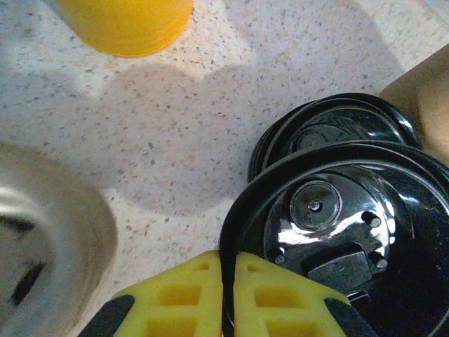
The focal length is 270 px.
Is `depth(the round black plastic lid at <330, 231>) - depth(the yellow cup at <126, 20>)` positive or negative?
negative
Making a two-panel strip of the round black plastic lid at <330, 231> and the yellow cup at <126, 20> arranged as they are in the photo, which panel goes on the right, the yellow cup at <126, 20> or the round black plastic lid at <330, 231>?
the round black plastic lid
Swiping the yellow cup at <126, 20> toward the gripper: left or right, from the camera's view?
right
